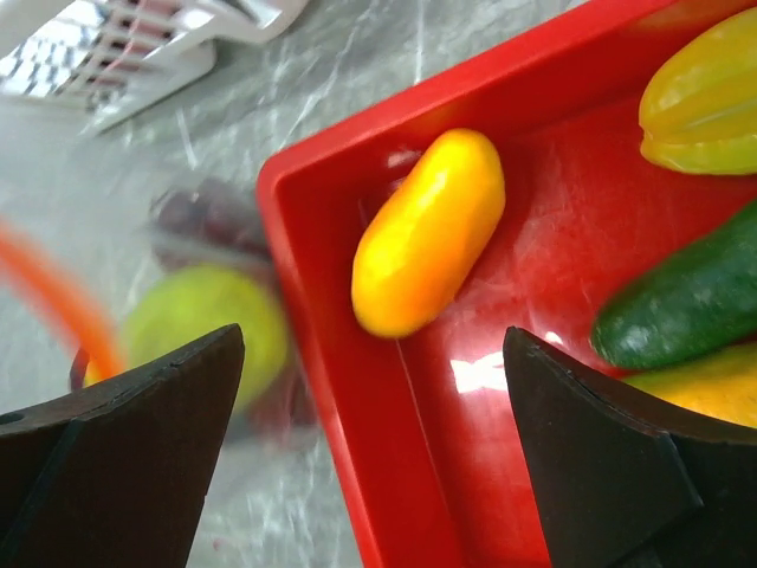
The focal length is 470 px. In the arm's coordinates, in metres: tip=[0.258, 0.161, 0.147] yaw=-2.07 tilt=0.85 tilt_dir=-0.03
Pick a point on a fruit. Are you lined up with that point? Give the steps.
Fruit: pixel (419, 249)
Where the gripper would land if it went straight down: (488, 283)
Error right in the picture: about -0.018 m
Error up in the picture: about 0.023 m
Picture right, in the arm's axes = (cos(yaw), sin(yaw)) = (cos(-2.07), sin(-2.07)) = (-0.479, -0.878)
Picture up, in the arm's axes = (-sin(yaw), cos(yaw)) = (0.878, -0.479)
Move = error right * picture right + error up * picture up = -0.018 * (-0.479, -0.878) + 0.023 * (0.878, -0.479) = (0.029, 0.005) m
Target = tip + move = (0.258, 0.161) + (0.029, 0.005) = (0.287, 0.166) m
Length of the move = sqrt(0.029^2 + 0.005^2) = 0.029 m
Lined up (within 0.02 m)? 0.029 >= 0.02, so no
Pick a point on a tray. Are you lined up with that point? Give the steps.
Tray: pixel (416, 414)
Where the gripper would land if it went straight down: (488, 283)
Error right in the picture: about -0.043 m
Error up in the picture: about -0.087 m
Picture right, in the arm's axes = (cos(yaw), sin(yaw)) = (cos(-2.07), sin(-2.07)) = (-0.479, -0.878)
Picture up, in the arm's axes = (-sin(yaw), cos(yaw)) = (0.878, -0.479)
Move = error right * picture right + error up * picture up = -0.043 * (-0.479, -0.878) + (-0.087) * (0.878, -0.479) = (-0.056, 0.079) m
Target = tip + move = (0.258, 0.161) + (-0.056, 0.079) = (0.202, 0.240) m
Length of the move = sqrt((-0.056)^2 + 0.079^2) = 0.097 m
Lined up (within 0.02 m)? 0.097 >= 0.02, so no
